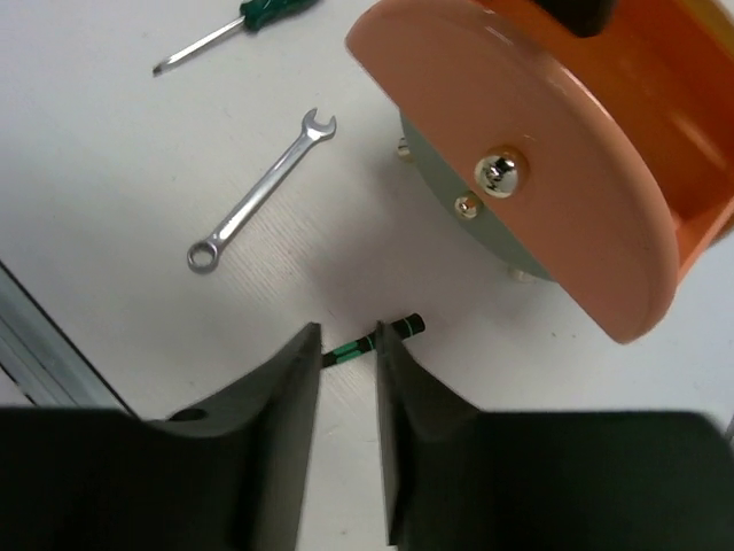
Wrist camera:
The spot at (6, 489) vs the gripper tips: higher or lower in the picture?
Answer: lower
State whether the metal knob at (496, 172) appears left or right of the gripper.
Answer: right
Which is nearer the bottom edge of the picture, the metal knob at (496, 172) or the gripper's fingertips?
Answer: the gripper's fingertips
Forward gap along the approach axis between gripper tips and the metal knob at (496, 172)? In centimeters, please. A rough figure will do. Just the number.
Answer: 8
